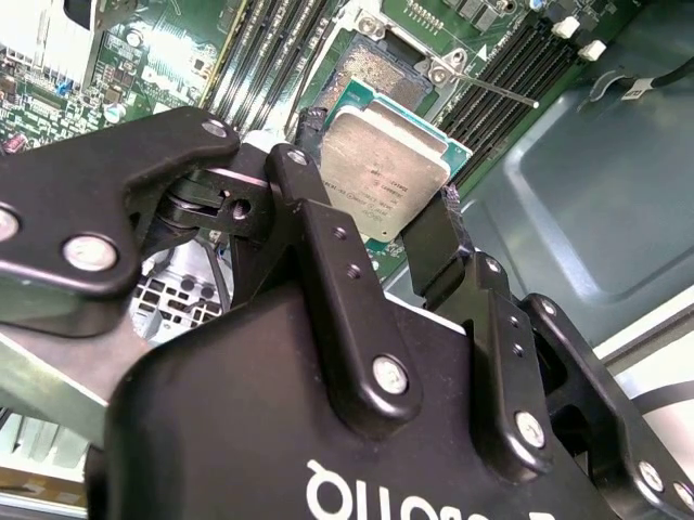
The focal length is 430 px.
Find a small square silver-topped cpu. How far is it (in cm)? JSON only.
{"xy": [384, 168], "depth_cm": 14.8}
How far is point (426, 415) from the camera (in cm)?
7.6
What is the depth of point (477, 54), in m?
0.23
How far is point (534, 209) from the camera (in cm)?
22.9
